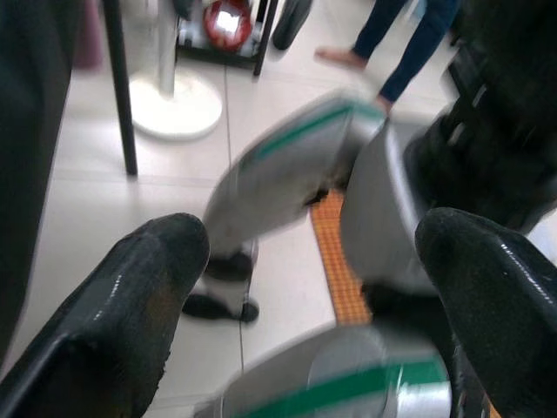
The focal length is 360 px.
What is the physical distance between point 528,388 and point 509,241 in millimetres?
27

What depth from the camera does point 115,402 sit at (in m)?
0.06

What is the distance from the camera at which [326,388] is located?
206 millimetres

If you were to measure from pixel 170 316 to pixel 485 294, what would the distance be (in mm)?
68

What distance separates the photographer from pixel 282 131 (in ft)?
1.04

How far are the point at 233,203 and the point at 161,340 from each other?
0.30 metres

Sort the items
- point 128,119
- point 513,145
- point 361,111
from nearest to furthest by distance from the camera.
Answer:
point 513,145, point 361,111, point 128,119

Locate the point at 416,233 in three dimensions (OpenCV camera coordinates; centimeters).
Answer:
(3.9, 0.8, 10.5)

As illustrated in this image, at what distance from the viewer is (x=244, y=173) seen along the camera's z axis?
13.85 inches

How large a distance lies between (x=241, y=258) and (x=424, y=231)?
42.4 cm

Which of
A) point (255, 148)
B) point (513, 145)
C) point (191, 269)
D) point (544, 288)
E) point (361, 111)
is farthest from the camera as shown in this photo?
point (255, 148)

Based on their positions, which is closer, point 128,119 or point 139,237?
point 139,237

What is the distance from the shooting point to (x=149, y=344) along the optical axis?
6.8 centimetres

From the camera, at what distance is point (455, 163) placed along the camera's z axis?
0.19m

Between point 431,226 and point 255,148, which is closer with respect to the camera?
point 431,226

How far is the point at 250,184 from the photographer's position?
0.35 metres

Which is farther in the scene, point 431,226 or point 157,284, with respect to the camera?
point 431,226

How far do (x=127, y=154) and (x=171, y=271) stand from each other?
923 millimetres

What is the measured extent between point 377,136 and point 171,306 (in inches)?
7.75

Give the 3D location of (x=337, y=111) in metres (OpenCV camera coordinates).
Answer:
(0.042, -0.076, 0.280)

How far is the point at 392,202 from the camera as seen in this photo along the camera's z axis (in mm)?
203

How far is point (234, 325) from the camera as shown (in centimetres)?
83.5

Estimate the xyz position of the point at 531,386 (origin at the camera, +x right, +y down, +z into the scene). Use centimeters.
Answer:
(4.4, 3.2, 6.3)
